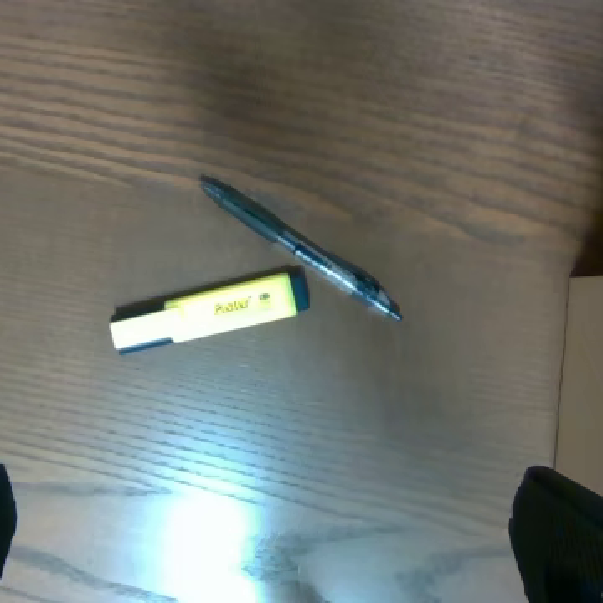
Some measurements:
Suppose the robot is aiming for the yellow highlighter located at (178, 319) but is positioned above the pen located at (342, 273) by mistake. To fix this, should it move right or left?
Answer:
Left.
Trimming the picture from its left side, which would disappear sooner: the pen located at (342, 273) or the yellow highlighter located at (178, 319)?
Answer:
The yellow highlighter.
